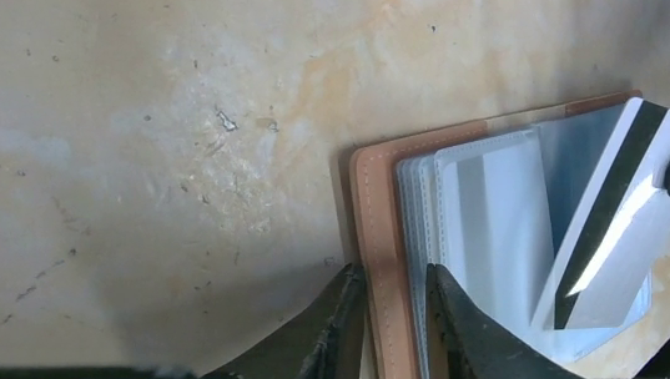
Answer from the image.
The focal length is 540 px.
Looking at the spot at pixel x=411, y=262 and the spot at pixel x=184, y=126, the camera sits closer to the spot at pixel x=184, y=126.
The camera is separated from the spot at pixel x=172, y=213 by 12 centimetres.
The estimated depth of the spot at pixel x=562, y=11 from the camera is 20 centimetres.
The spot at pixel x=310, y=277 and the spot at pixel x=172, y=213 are 4 centimetres apart.
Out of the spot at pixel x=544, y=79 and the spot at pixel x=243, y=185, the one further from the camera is the spot at pixel x=544, y=79.
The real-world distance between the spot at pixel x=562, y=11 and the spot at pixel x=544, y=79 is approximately 3 centimetres.
